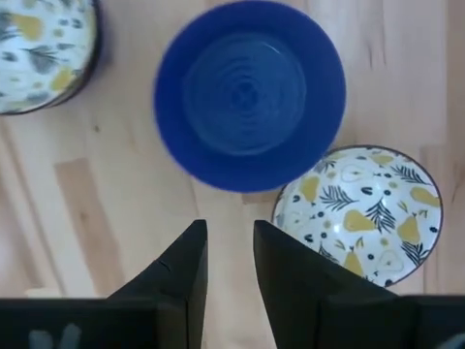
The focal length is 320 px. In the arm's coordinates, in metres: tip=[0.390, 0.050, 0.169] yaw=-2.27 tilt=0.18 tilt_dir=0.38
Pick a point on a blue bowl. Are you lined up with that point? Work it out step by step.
Blue bowl: at (249, 98)
Where the gripper would land: (242, 150)
Error right in the picture ~ 0.003 m
Error up in the picture ~ 0.039 m
Picture right, in the arm's axes = (cos(yaw), sin(yaw)) = (cos(-2.27), sin(-2.27)) = (-0.644, -0.765)
Picture up, in the arm's axes = (-sin(yaw), cos(yaw)) = (0.765, -0.644)
Move = error right * picture right + error up * picture up = 0.003 * (-0.644, -0.765) + 0.039 * (0.765, -0.644) = (0.028, -0.027) m
New position = tip + move = (0.390, 0.050) + (0.028, -0.027) = (0.418, 0.023) m
Length of the move = sqrt(0.028**2 + (-0.027)**2) = 0.039 m
Lined up (within 0.02 m)? 0.039 >= 0.02, so no
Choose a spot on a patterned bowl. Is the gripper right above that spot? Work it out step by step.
Patterned bowl: at (10, 47)
Where the gripper would land: (242, 150)
Error right in the picture ~ -0.192 m
Error up in the picture ~ 0.079 m
Picture right, in the arm's axes = (cos(yaw), sin(yaw)) = (cos(-2.27), sin(-2.27)) = (-0.644, -0.765)
Picture up, in the arm's axes = (-sin(yaw), cos(yaw)) = (0.765, -0.644)
Move = error right * picture right + error up * picture up = -0.192 * (-0.644, -0.765) + 0.079 * (0.765, -0.644) = (0.184, 0.096) m
New position = tip + move = (0.390, 0.050) + (0.184, 0.096) = (0.574, 0.146) m
Length of the move = sqrt(0.184**2 + 0.096**2) = 0.208 m
Lined up (within 0.02 m)? 0.208 >= 0.02, so no
